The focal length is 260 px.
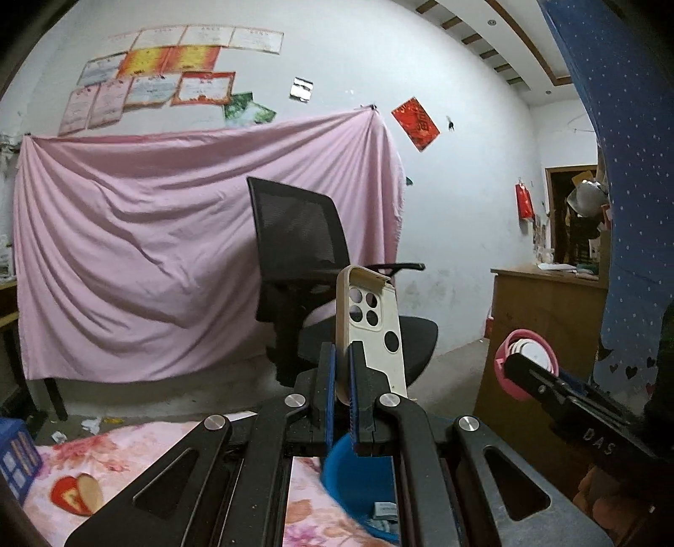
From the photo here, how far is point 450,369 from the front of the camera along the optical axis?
5.063ft

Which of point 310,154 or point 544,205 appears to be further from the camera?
point 544,205

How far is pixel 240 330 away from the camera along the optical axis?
100.5 centimetres

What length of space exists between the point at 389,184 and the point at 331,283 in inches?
35.70

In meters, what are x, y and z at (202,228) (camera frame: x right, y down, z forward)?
(-0.536, -0.221, 0.913)

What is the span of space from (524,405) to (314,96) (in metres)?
1.601

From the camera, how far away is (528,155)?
2.437 m

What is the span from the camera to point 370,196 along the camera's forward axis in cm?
123.5

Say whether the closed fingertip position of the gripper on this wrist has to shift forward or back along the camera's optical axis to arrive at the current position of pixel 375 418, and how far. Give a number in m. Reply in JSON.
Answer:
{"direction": "back", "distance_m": 0.059}

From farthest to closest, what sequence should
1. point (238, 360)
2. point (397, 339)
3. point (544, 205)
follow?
point (544, 205)
point (238, 360)
point (397, 339)

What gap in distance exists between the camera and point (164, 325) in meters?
0.849

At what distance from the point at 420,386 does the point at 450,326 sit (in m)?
0.608

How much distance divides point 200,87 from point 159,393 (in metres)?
1.429

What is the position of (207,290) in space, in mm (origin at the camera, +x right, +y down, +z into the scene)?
(-511, 26, 927)

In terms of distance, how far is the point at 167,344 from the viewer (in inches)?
33.53

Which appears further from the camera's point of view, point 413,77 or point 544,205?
point 544,205

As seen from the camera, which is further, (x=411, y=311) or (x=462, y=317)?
(x=462, y=317)

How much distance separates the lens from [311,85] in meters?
1.065

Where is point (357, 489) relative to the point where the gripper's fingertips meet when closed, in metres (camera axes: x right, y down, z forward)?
(0.036, 0.355, 0.247)

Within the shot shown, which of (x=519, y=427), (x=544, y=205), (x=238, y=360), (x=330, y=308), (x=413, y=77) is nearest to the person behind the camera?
(x=519, y=427)

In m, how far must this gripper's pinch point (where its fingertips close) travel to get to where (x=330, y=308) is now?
1.075

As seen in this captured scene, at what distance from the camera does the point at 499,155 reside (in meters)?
1.984

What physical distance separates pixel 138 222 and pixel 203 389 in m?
0.783

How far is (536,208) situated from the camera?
100.71 inches

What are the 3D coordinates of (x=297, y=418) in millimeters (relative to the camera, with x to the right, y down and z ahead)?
(-13, 42, 73)

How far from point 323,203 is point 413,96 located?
1.186 meters

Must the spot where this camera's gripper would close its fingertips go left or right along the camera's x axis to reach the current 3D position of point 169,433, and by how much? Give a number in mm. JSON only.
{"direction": "left", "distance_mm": 252}
